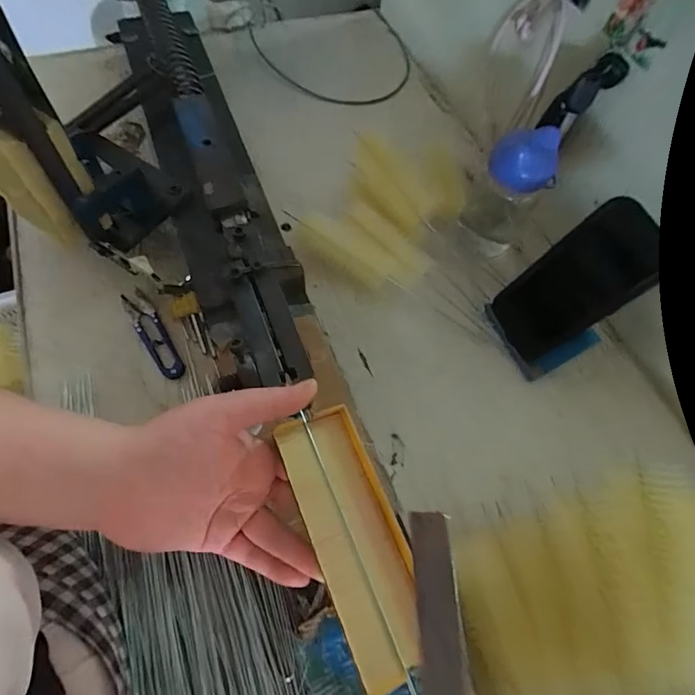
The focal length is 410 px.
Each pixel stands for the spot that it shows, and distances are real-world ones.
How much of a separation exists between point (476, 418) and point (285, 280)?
0.820ft

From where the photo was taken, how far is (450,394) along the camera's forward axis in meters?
0.429

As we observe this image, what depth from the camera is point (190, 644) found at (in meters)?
0.316

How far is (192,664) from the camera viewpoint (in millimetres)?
309

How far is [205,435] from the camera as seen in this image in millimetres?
208

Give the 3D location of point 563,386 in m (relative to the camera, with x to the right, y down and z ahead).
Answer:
(0.223, 0.040, 0.422)

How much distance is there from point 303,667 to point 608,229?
409mm

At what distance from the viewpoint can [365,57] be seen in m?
0.749

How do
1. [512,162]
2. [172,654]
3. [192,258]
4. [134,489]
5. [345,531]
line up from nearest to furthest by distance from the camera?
1. [134,489]
2. [345,531]
3. [172,654]
4. [512,162]
5. [192,258]

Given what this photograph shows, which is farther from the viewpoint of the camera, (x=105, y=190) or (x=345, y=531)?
(x=105, y=190)

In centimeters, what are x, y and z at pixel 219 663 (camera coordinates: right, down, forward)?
(-9.7, 24.0, 31.1)

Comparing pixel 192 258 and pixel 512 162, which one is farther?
pixel 192 258

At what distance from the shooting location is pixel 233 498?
0.241 m

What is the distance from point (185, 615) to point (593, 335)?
1.392ft

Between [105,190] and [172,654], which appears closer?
[172,654]

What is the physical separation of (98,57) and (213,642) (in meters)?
0.793

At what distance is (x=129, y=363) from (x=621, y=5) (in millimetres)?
566

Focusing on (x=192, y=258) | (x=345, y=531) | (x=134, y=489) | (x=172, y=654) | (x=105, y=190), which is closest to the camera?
(x=134, y=489)

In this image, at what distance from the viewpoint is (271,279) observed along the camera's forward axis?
11.15 inches

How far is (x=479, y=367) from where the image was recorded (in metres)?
0.441

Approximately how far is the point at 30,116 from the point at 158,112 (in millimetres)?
272

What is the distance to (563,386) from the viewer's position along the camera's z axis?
0.422 m

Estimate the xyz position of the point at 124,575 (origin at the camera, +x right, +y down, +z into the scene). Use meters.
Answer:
(-0.178, 0.182, 0.326)
